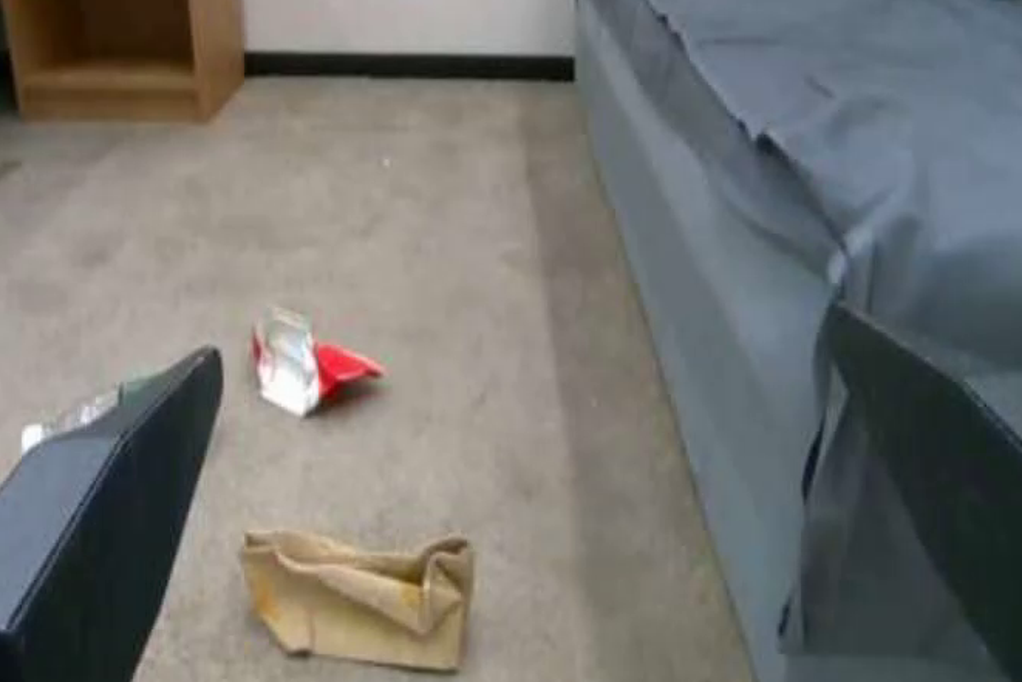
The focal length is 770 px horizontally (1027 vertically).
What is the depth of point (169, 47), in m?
1.834
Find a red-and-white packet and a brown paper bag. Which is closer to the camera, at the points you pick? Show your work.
Red-and-white packet: pixel (305, 362), depth ≈ 82.7 cm
Brown paper bag: pixel (361, 596), depth ≈ 57.3 cm
Compare the depths: 57.3 < 82.7
Answer: brown paper bag
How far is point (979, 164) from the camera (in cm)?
45.3
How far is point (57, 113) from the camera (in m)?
1.620
